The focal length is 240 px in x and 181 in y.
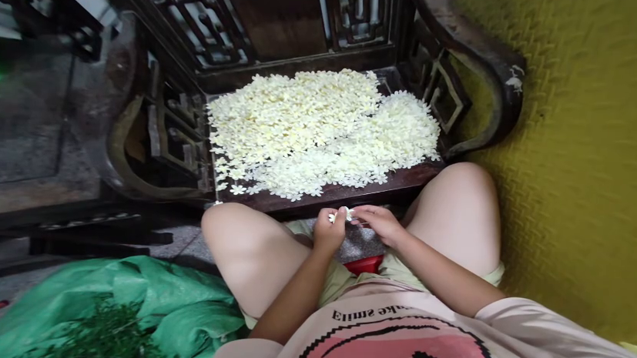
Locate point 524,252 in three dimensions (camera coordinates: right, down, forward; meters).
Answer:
(0.358, 0.165, 0.352)

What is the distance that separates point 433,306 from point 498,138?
1.169ft

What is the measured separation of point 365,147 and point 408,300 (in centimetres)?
42.9

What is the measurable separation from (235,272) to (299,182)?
28.0 centimetres

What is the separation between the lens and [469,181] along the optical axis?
40.3 cm

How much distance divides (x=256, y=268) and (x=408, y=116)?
0.524 meters

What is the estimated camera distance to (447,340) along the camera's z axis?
0.580ft

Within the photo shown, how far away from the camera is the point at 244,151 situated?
64.7cm

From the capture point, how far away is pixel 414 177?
0.557 meters

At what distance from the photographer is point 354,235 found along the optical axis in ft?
2.729

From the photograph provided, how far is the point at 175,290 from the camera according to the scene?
47.5 centimetres

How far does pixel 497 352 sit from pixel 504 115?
1.283 feet

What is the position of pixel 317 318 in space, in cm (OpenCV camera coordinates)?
(-0.4, 22.7, 26.5)

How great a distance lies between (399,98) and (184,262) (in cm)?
95.8

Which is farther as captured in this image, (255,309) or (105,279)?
(105,279)

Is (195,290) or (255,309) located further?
(195,290)

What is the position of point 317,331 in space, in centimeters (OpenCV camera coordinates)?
(-0.3, 23.5, 24.7)

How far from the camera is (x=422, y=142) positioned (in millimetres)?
576

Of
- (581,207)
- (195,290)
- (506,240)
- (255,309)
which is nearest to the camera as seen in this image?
(581,207)

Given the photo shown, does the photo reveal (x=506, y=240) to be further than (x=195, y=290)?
No

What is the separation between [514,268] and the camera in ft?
1.250

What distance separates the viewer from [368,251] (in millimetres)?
786

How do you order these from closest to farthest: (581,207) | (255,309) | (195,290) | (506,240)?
(581,207), (255,309), (506,240), (195,290)
